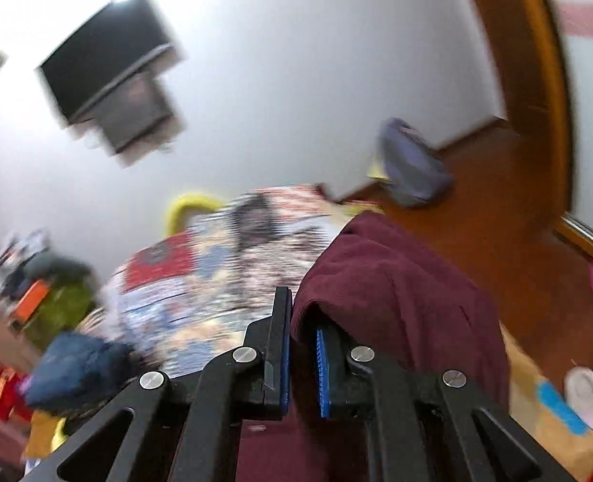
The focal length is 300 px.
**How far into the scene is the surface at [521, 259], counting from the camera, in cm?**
95.9 cm

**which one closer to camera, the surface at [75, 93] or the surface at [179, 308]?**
the surface at [179, 308]

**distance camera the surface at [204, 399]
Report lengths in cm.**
6.3 cm

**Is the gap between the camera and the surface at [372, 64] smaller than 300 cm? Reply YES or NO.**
YES

